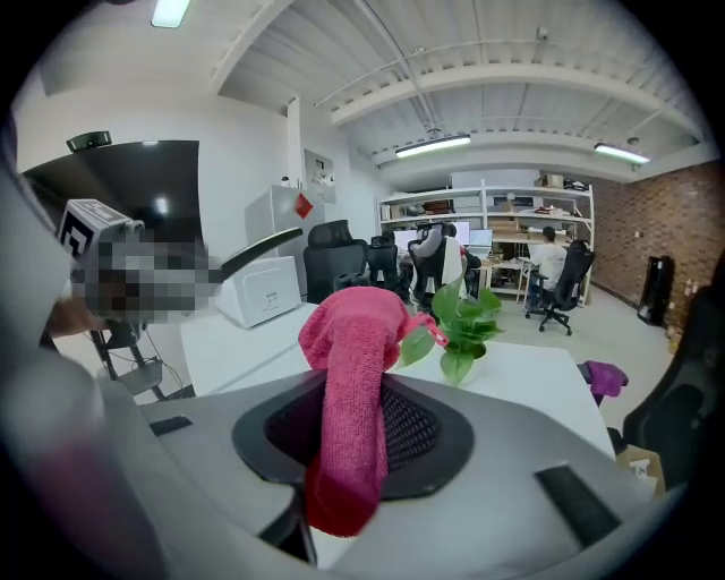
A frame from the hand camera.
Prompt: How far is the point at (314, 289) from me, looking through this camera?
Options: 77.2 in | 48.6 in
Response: 48.6 in

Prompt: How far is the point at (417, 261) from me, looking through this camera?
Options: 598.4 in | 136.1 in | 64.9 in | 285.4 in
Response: 64.9 in

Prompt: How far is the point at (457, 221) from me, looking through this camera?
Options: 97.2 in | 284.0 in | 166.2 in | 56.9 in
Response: 97.2 in

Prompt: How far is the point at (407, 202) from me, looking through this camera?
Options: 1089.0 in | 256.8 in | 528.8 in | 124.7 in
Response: 124.7 in

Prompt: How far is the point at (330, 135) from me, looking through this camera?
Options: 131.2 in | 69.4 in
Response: 69.4 in

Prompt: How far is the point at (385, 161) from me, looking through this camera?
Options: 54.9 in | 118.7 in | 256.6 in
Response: 118.7 in

